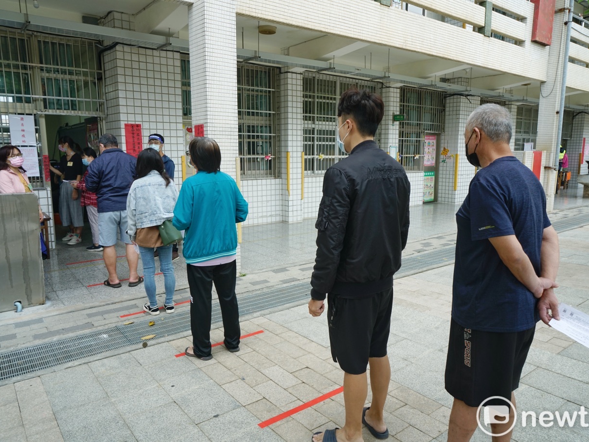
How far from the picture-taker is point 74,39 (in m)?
7.27

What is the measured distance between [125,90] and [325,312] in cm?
519

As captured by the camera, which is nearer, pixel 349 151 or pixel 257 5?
pixel 349 151

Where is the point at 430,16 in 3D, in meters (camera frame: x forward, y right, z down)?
(11.31, 3.68, -5.53)

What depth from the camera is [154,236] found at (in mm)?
4377

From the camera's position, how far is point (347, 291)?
2326 mm

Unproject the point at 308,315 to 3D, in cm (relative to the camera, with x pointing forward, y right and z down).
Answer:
(466, 15, 104)

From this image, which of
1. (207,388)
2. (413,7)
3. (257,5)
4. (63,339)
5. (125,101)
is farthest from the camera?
(413,7)

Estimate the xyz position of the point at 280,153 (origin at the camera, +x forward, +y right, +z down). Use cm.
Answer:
(1007, -32, -160)

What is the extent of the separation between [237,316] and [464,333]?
225cm

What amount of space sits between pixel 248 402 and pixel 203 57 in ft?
13.9

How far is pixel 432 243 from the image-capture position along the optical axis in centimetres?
804

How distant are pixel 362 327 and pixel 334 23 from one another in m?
6.04

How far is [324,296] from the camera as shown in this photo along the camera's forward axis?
232 cm

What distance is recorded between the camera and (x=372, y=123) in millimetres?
2402

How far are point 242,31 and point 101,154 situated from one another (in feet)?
14.1

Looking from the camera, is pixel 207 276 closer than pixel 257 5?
Yes

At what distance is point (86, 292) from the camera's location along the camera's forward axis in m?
5.33

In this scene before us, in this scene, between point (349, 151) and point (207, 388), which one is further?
point (207, 388)

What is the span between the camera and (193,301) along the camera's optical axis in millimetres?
3663

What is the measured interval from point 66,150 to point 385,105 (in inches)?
308

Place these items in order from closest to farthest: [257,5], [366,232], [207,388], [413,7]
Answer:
1. [366,232]
2. [207,388]
3. [257,5]
4. [413,7]

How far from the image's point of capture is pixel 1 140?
676cm
